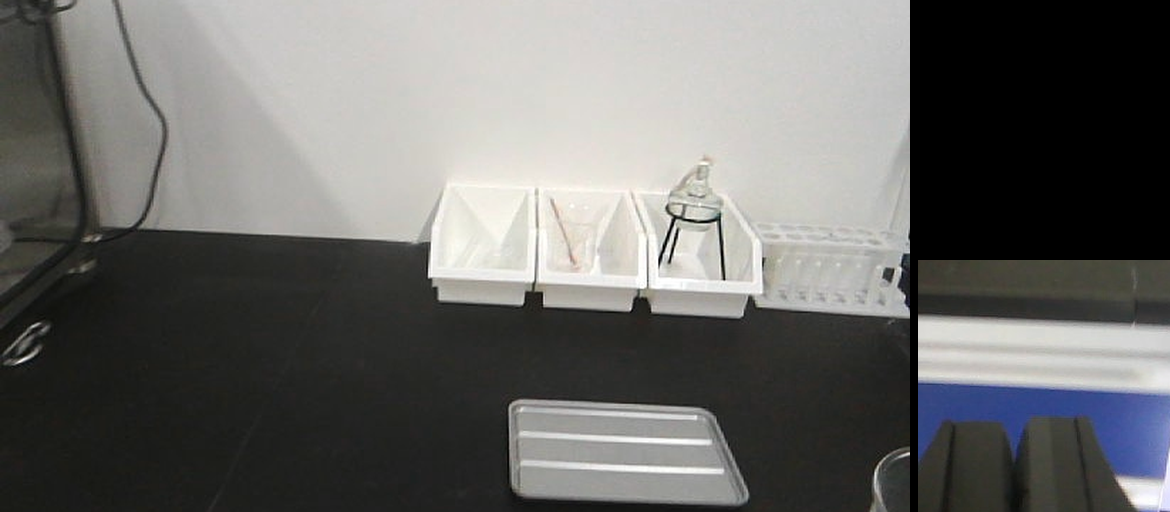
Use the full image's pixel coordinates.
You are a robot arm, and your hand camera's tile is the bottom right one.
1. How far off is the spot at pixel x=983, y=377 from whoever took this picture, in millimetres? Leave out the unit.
477
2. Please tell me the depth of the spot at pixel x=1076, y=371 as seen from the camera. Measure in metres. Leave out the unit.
0.465
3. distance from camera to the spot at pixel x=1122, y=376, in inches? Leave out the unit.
18.3
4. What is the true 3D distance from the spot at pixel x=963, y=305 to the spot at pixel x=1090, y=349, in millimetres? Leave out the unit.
102
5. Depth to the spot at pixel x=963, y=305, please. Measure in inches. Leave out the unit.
16.0
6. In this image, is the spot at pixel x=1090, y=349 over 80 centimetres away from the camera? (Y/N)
N
